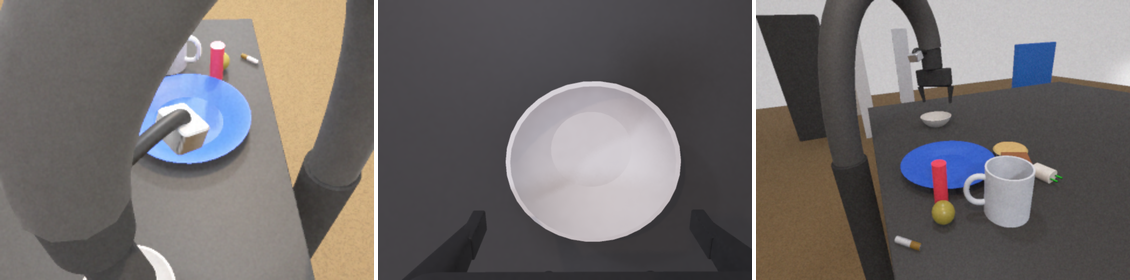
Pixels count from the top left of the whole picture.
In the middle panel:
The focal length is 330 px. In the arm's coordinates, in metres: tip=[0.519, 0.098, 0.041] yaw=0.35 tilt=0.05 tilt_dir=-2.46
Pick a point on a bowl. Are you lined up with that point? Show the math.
Bowl: pixel (593, 161)
Spot straight below the gripper: (586, 160)
Gap right in the picture ≈ 0.005 m
Gap up in the picture ≈ -0.001 m
Picture right, in the arm's axes = (cos(yaw), sin(yaw)) = (cos(0.35), sin(0.35)) = (0.939, 0.343)
Picture up, in the arm's axes = (-sin(yaw), cos(yaw)) = (-0.343, 0.939)
Move = gap right × picture right + gap up × picture up = 0.005 × (0.939, 0.343) + (-0.001) × (-0.343, 0.939) = (0.005, 0.001) m
Target = tip + move = (0.519, 0.098) + (0.005, 0.001) = (0.524, 0.099) m
Distance to move = √(0.005² + 0.001²) = 0.005 m
Lined up (within 0.02 m)? 0.005 < 0.02, so yes
